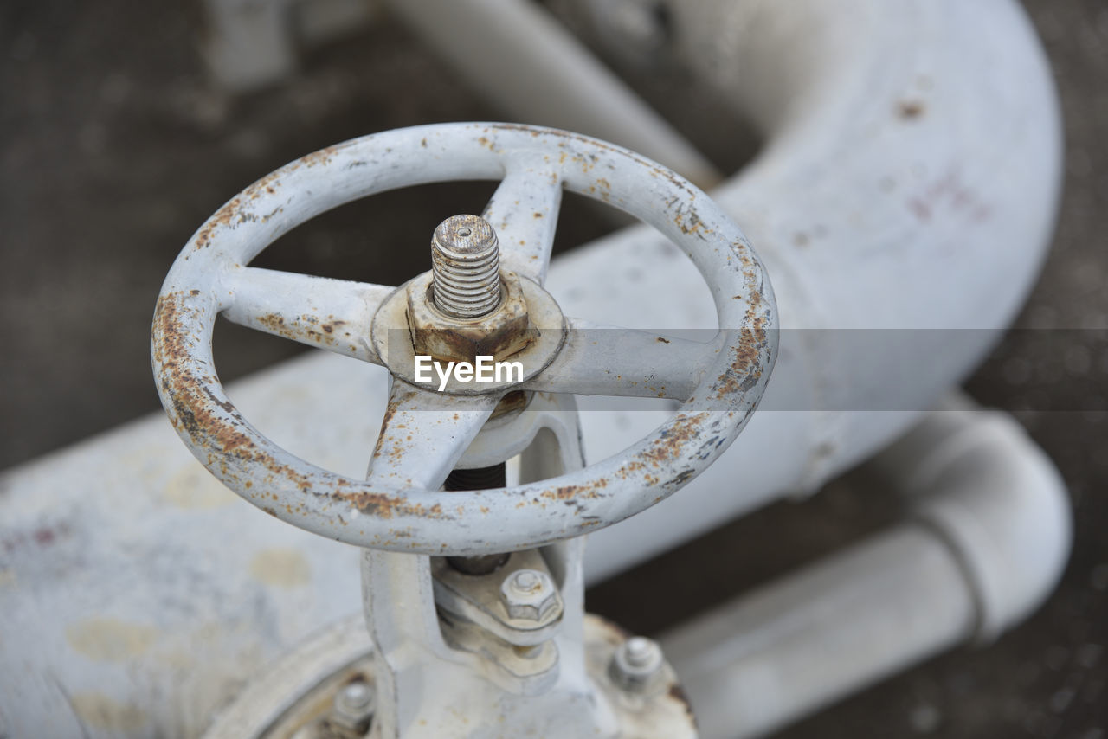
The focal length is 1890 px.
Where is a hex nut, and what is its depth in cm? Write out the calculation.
Position in the image: (469, 330)
Edge pixels: (408, 324), (537, 330)
Apparent span = sqrt((537 - 408)^2 + (330 - 324)^2) = 129 px
Physical span ≈ 4.9 cm
Distance from the camera = focal length * physical span / apparent span = 1890 * 4.9 / 129 = 71.8 cm
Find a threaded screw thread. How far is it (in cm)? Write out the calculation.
Position in the image: (466, 267)
Edge pixels: (463, 215), (467, 317)
Apparent span = sqrt((467 - 463)^2 + (317 - 215)^2) = 102 px
Physical span ≈ 3.7 cm
Distance from the camera = focal length * physical span / apparent span = 1890 * 3.7 / 102 = 68.6 cm
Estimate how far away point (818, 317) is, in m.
1.025
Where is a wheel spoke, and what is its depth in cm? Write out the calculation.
Position in the image: (626, 363)
Edge pixels: (525, 384), (717, 354)
Apparent span = sqrt((717 - 525)^2 + (384 - 354)^2) = 194 px
Physical span ≈ 7.4 cm
Distance from the camera = focal length * physical span / apparent span = 1890 * 7.4 / 194 = 72.1 cm
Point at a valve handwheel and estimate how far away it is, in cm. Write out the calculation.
Position in the image: (467, 407)
Edge pixels: (152, 349), (772, 331)
Apparent span = sqrt((772 - 152)^2 + (349 - 331)^2) = 620 px
Physical span ≈ 23.3 cm
Distance from the camera = focal length * physical span / apparent span = 1890 * 23.3 / 620 = 71.0 cm
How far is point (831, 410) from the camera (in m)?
1.060
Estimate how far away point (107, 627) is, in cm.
91.1
